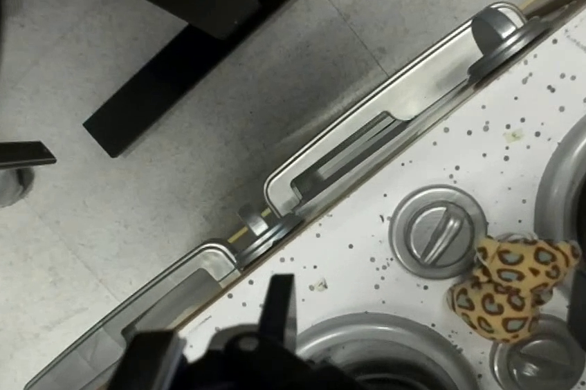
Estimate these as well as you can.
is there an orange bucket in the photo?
no, there isn't one
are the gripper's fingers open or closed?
open
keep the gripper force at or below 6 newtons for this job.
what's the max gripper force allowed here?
6 newtons
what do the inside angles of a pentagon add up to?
the inside angles of a pentagon add up to 540 degrees.
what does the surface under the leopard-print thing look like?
white with dark speckles
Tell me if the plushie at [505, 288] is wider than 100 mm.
nope
